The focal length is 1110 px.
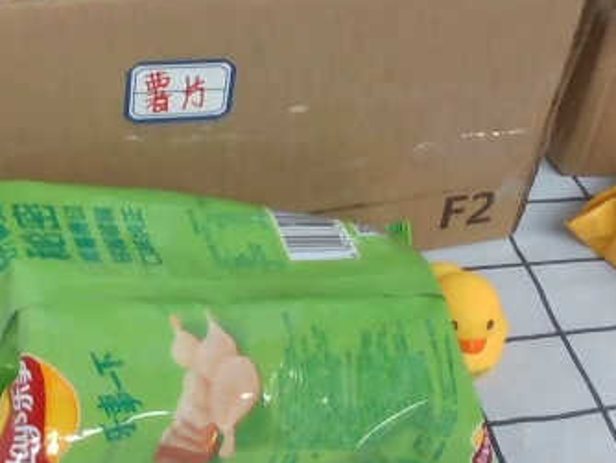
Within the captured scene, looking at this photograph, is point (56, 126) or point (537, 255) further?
point (537, 255)

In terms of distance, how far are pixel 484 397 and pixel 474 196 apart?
0.294 feet

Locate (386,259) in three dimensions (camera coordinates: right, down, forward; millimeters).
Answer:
(29, 10, 411)

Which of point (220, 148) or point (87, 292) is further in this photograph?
point (220, 148)

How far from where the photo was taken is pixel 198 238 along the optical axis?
38.7cm

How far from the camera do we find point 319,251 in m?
0.40

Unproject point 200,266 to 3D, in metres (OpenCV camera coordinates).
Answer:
(-0.036, 0.012, 0.374)

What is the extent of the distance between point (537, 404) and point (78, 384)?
7.92 inches

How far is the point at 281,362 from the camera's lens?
361 millimetres

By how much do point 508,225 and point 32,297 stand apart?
249 millimetres

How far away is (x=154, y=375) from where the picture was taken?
33.6 cm

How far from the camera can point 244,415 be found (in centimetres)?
35.1

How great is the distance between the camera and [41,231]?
358 millimetres

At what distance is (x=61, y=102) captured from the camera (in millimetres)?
377

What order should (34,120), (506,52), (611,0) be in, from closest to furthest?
1. (34,120)
2. (506,52)
3. (611,0)

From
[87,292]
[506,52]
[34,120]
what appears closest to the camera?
[87,292]

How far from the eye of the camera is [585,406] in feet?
1.48

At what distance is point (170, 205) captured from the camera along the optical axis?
39.4 cm

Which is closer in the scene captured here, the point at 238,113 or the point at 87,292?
the point at 87,292

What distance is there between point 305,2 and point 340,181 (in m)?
0.09

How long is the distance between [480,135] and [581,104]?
0.277ft

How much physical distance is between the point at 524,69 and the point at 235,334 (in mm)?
168

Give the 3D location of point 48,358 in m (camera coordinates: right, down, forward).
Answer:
(-0.075, 0.037, 0.325)
